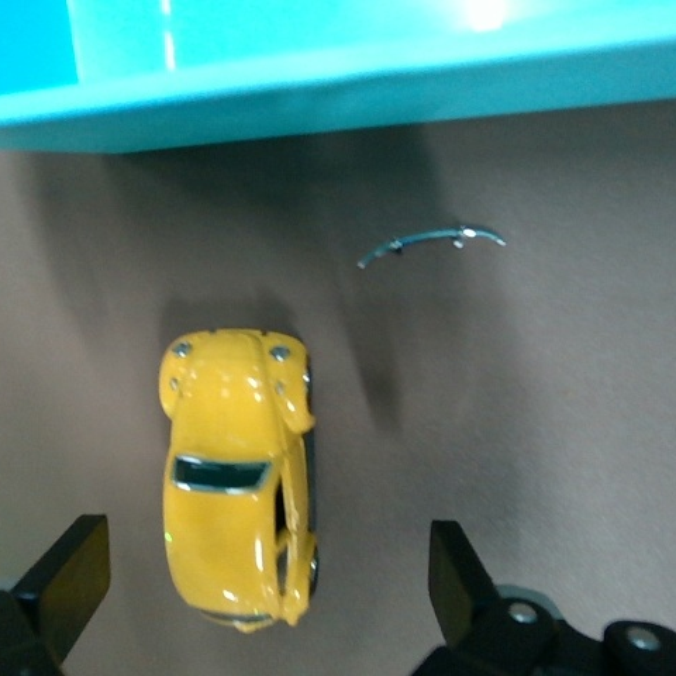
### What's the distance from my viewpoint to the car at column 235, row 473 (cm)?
16.5 centimeters.

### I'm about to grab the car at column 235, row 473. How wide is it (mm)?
51 millimeters.

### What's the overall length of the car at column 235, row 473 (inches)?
4.0 inches.

